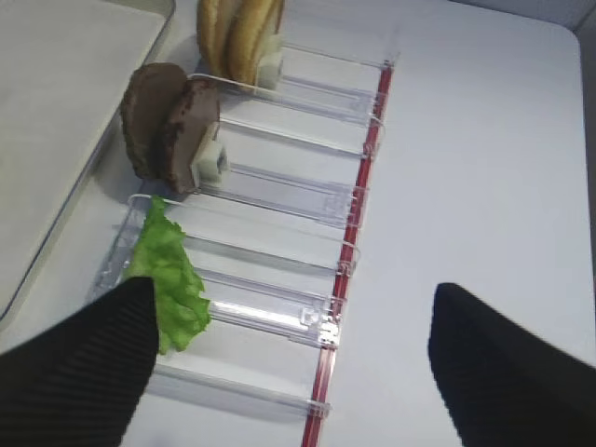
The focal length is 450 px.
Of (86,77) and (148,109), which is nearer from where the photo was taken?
(148,109)

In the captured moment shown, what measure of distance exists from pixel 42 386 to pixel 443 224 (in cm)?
36.4

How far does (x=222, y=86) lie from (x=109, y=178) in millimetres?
136

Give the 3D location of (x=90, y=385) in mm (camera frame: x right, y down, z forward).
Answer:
(-40, 33, 87)

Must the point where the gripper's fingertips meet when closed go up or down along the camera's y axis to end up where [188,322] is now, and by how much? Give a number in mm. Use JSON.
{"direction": "down", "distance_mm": 47}

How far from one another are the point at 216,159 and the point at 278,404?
187mm

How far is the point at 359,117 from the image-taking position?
442mm

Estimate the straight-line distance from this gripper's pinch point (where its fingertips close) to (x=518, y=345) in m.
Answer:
0.055

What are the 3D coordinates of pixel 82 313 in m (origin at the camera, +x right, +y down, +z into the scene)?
(-0.045, 0.022, 0.095)

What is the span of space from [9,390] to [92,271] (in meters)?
0.315

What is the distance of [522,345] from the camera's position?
0.086 meters

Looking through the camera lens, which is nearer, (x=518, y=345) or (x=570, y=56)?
(x=518, y=345)

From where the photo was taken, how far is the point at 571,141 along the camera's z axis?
0.447 m

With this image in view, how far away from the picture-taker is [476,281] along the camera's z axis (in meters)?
0.374

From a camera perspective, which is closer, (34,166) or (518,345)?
(518,345)

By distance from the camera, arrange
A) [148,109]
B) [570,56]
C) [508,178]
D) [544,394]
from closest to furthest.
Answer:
[544,394], [148,109], [508,178], [570,56]

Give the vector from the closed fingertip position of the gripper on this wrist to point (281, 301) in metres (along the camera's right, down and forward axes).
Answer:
(-0.014, 0.047, 0.233)

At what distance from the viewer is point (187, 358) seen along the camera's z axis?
0.331 metres

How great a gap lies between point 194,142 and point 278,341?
0.163 metres

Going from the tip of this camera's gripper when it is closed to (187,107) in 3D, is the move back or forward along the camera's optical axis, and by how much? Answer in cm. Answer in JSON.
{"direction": "forward", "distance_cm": 19.5}

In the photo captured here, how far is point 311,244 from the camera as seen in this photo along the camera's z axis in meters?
0.378

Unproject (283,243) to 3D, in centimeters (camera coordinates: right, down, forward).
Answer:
(-1.4, 2.8, 37.7)

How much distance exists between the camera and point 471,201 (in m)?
0.408

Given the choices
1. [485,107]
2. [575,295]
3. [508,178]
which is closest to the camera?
[575,295]

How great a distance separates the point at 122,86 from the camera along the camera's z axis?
17.11 inches

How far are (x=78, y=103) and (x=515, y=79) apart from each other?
43.4 centimetres

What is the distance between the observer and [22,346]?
8.2 cm
